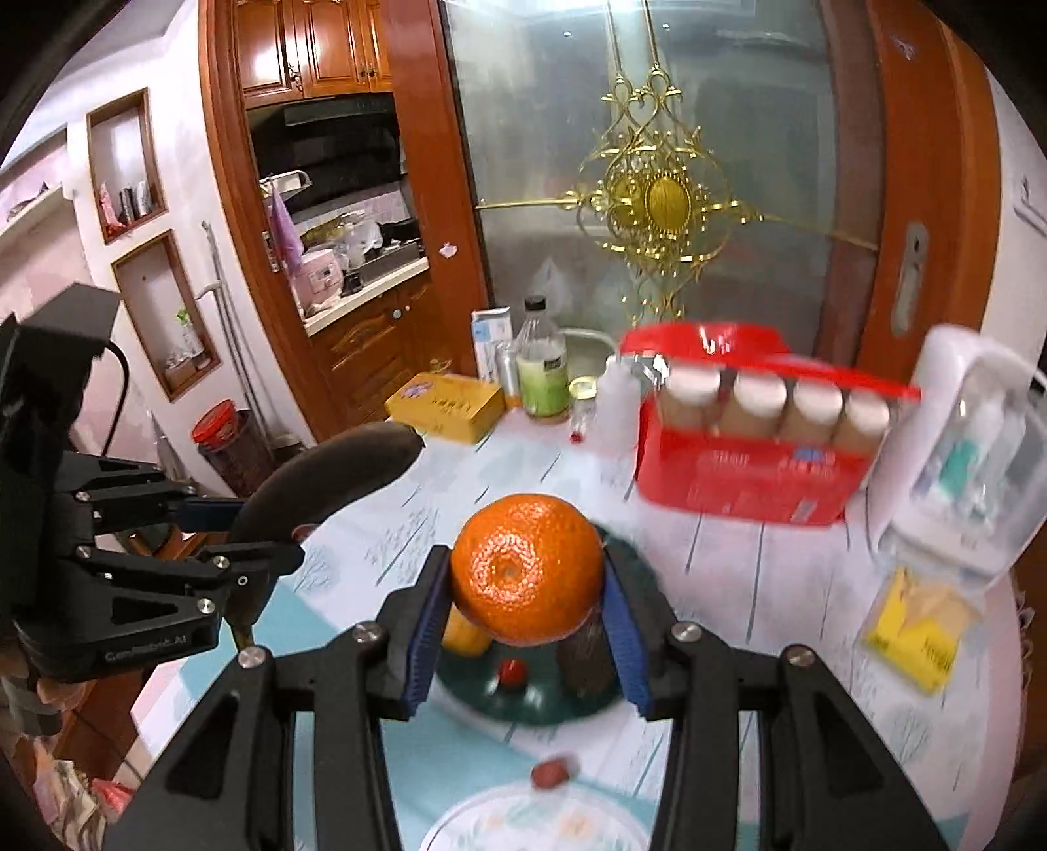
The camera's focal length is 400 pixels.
Input: If you set aside whichever of the orange @ x=529, y=554 and the small reddish-brown round fruit @ x=514, y=669 is farther from the camera, is the orange @ x=529, y=554 what remains?
Output: yes
Input: Suppose a cable pulls the small reddish-brown round fruit @ x=514, y=669 and the orange @ x=529, y=554 toward the lens at the same speed. Does the small reddish-brown round fruit @ x=514, y=669 arrive first?
Output: no
